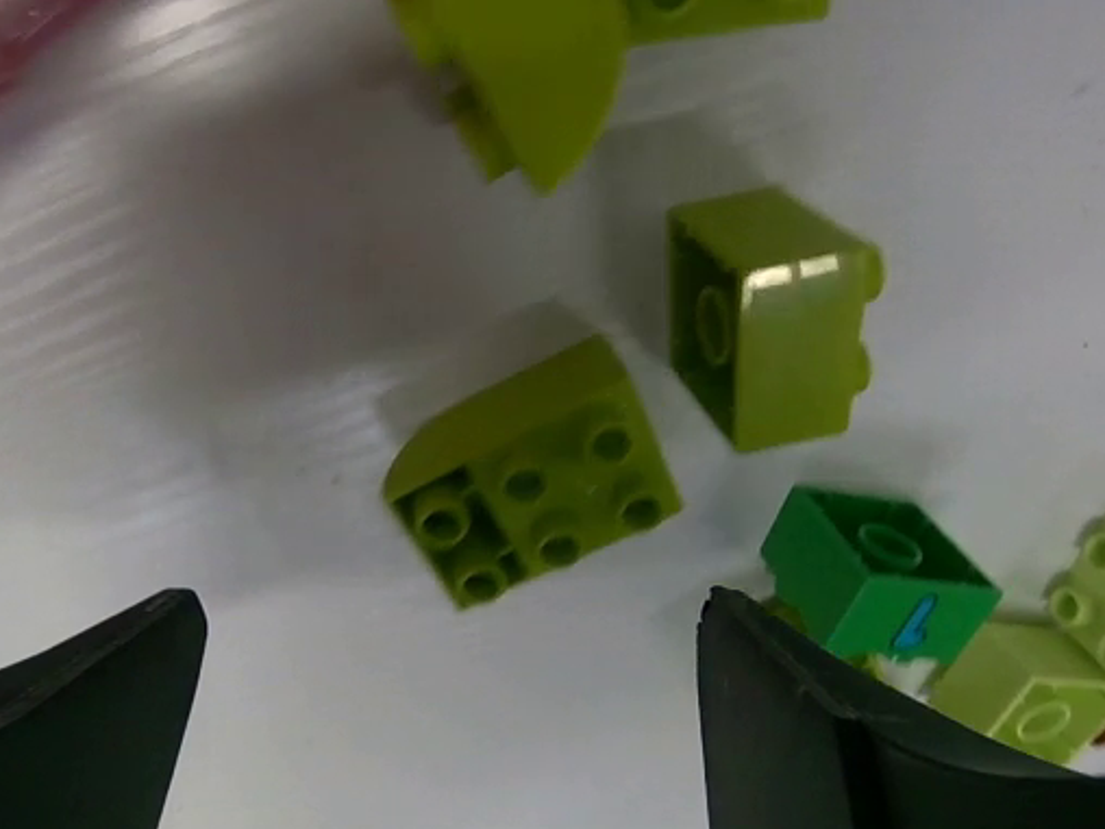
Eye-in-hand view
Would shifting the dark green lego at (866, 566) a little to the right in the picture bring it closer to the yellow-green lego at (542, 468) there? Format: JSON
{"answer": "no"}
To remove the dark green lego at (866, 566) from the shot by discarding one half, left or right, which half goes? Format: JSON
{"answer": "right"}
